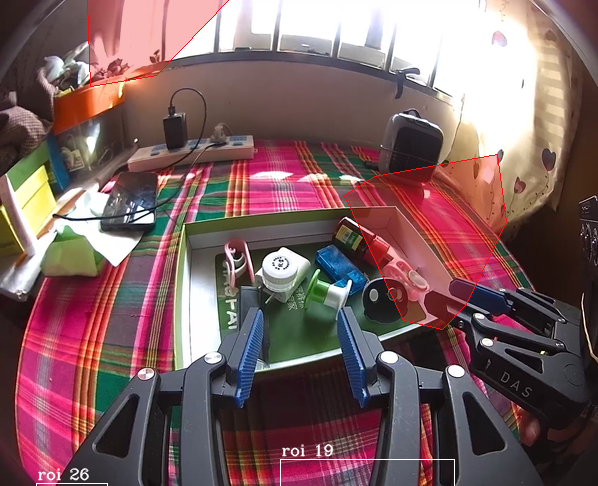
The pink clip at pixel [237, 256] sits 21.3 cm from the camera.
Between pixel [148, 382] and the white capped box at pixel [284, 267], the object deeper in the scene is the white capped box at pixel [284, 267].
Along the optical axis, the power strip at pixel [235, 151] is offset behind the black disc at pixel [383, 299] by 19.2 cm.
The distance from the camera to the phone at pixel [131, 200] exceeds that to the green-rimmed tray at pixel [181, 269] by 7.2 cm.
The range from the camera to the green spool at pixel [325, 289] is 17.7 cm.
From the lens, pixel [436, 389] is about 6.1 cm away.
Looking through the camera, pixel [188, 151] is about 35.6 cm away.
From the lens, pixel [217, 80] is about 39.7 cm away.
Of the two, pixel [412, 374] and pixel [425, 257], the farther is pixel [425, 257].
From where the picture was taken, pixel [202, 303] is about 18.3 cm away.
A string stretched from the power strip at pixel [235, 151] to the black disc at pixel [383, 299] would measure 35.0 cm.
